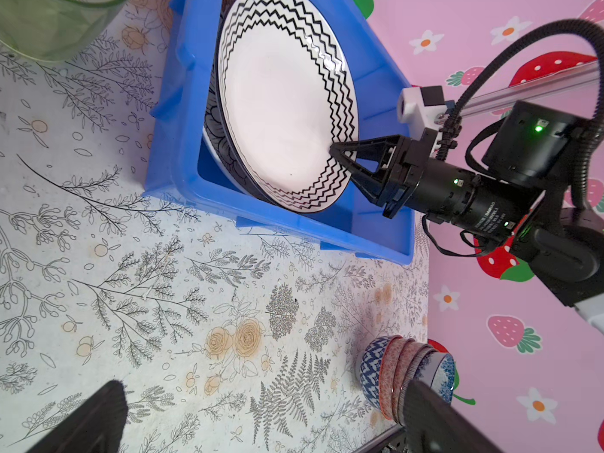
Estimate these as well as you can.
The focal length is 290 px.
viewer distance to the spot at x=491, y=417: 28.2 inches
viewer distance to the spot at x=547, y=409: 26.2 inches
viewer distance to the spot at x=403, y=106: 15.1 inches
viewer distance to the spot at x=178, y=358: 10.0 inches
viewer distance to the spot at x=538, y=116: 11.1 inches
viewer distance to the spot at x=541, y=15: 24.0 inches
